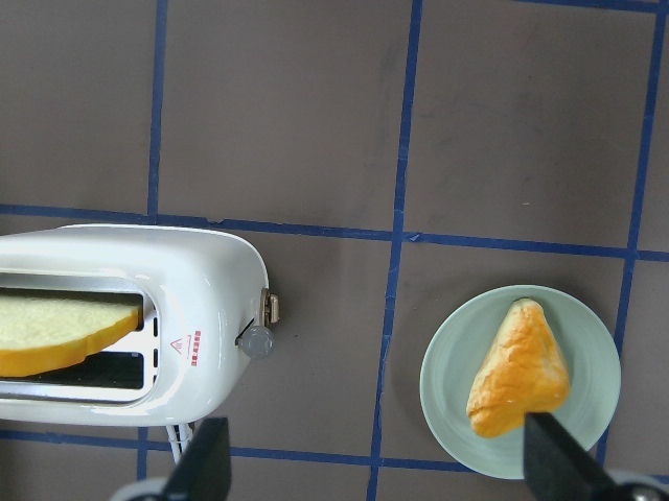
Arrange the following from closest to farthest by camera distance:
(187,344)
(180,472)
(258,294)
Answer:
(180,472), (187,344), (258,294)

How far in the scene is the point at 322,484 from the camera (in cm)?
51.2

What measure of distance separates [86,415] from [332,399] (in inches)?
9.48

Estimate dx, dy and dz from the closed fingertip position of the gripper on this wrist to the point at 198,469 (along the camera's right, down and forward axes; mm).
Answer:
(-45, -7, -45)

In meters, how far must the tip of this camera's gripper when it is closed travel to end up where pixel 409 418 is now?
0.369

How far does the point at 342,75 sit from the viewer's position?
466 mm

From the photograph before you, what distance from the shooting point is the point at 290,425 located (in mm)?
505

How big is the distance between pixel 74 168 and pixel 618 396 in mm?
588

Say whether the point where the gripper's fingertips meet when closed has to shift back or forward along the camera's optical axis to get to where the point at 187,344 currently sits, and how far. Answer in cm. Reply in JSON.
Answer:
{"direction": "forward", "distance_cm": 16.8}

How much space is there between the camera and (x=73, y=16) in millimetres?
459

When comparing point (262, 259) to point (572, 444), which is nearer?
point (572, 444)

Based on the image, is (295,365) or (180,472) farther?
(295,365)

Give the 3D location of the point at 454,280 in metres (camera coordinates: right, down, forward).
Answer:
(0.115, 0.033, 0.488)

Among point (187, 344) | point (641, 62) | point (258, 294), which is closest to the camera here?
point (187, 344)

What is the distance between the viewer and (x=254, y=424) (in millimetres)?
505

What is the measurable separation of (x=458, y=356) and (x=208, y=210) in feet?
0.954

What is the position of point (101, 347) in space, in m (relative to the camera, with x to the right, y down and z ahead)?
(-0.143, 0.060, 0.289)

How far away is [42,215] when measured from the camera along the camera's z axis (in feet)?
1.575

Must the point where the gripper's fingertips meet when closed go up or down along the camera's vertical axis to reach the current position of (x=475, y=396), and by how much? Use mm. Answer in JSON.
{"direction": "down", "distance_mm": 85}

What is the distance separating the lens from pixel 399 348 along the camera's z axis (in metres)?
0.496

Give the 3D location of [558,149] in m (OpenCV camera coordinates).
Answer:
(0.214, -0.096, 0.474)

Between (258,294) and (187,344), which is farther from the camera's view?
(258,294)

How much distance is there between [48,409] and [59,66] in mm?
324

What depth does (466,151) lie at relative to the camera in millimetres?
474

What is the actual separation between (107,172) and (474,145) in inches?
14.25

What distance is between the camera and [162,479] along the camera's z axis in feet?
1.676

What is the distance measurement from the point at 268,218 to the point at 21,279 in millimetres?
218
